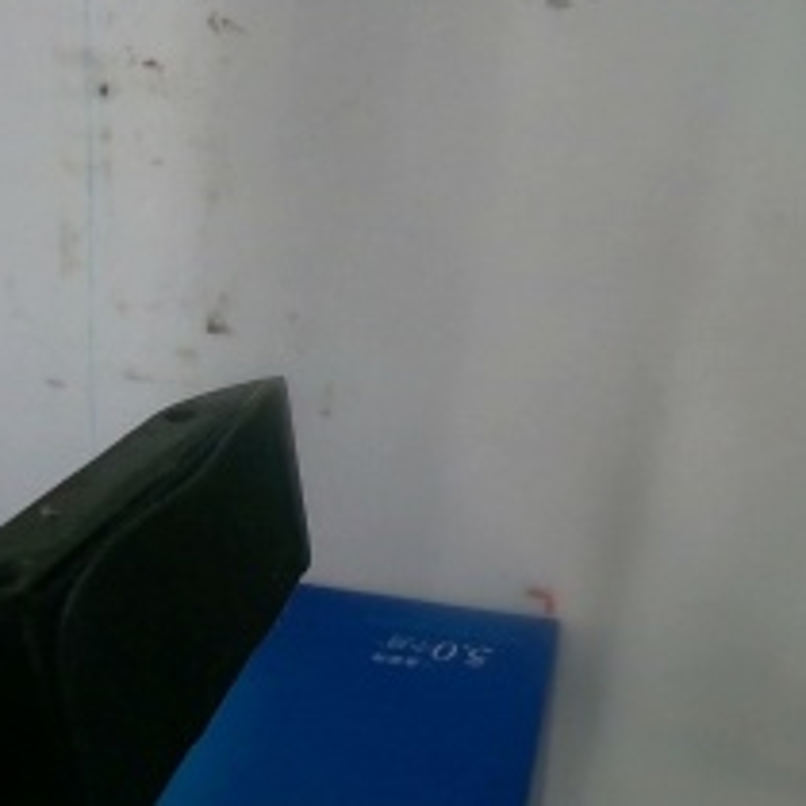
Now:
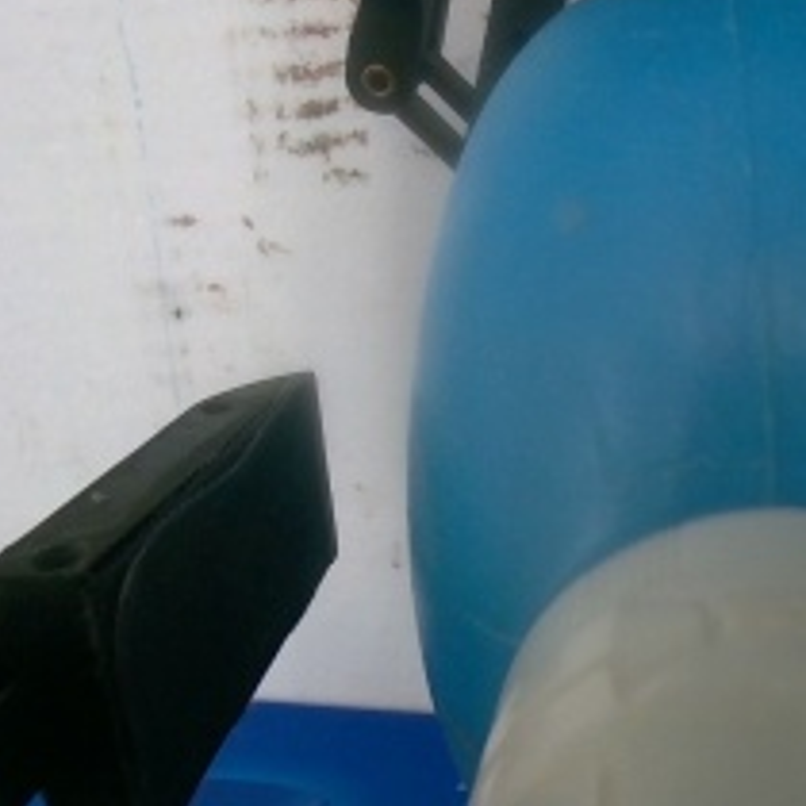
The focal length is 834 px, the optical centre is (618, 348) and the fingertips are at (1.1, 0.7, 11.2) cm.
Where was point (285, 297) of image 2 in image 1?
[233, 85]
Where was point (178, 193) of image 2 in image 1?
out of view
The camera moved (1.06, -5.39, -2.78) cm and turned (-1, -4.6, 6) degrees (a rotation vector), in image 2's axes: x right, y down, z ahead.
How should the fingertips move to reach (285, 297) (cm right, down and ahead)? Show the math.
In image 1: (233, 85)
Lens distortion: small
Corrected for the turn = (233, 85) rotated by (1, 4.6, -6) degrees = (285, 115)
Parallax in y = 115 - 297 = -182 px
Pixels from centre = 115 - 348 = -233 px
Depth = (focal length * move down - pixels from centre * move ahead) / parallax = (834 * (-5.39) - (-233) * (-2.78)) / (-182) = (-4495.26 - 647.74) / (-182) = -5143 / (-182) = 28.3 cm
Right of the camera = (x - centre x) * depth / focal length = (285 - 618) * 28.3 / 834 = -11.3 cm
Down from the camera = (y - centre y) * depth / focal length = (297 - 348) * 28.3 / 834 = -1.7 cm
Offset = (right, down, depth) - fingertips = (-11.3, -1.7, 28.3) - (1.1, 0.7, 11.2) = (-12.4, -2.4, 17.1) cm
Is that point where the fingertips would close? no
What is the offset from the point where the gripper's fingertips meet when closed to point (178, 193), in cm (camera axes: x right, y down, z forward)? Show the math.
In image 1: out of view, so can't triangulate
Depth by eye ≈ 27.4 cm
Right of the camera = (x - centre x) * depth / focal length = (178 - 618) * 27.4 / 834 = -14.5 cm
Down from the camera = (y - centre y) * depth / focal length = (193 - 348) * 27.4 / 834 = -5.1 cm
Offset = (right, down, depth) - fingertips = (-14.5, -5.1, 27.4) - (1.1, 0.7, 11.2) = (-15.6, -5.8, 16.2) cm
Is that point where the fingertips would close? no
